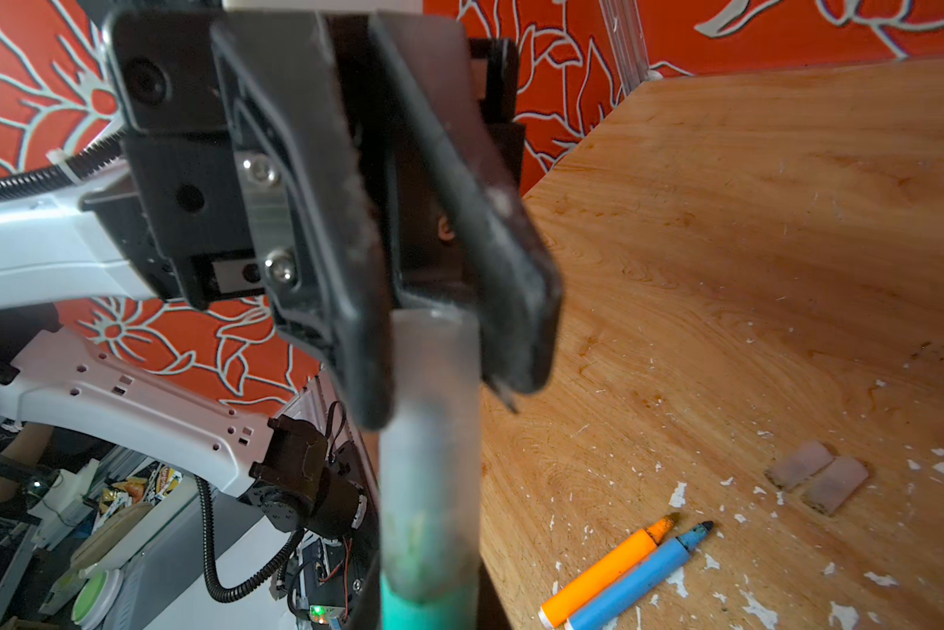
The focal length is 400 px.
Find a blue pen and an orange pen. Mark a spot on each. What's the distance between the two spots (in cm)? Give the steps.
Blue pen: at (670, 556), depth ≈ 27.3 cm
Orange pen: at (583, 589), depth ≈ 28.9 cm
Offset across the image ≈ 6.1 cm
Depth offset = 28.9 − 27.3 = 1.6 cm
Total distance = √(offset across the image² + depth offset²) = √(6.1² + 1.6²) = 6.3 cm
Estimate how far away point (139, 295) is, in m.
0.223
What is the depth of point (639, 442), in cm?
33.8
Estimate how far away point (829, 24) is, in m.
0.465
